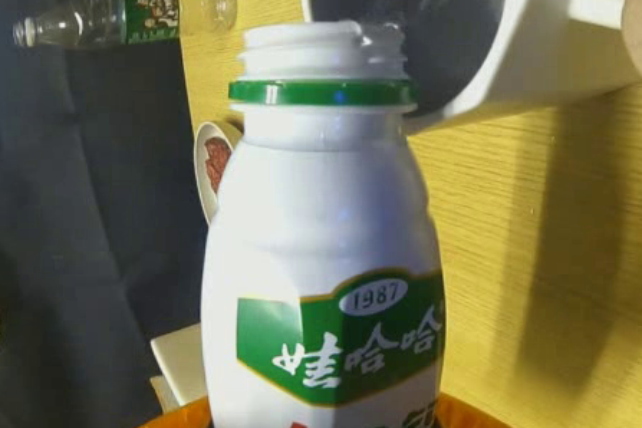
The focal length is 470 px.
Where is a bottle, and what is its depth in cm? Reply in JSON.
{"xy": [319, 267], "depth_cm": 8.2}
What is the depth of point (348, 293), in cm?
8.3
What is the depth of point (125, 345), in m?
0.768
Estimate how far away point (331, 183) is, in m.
0.083
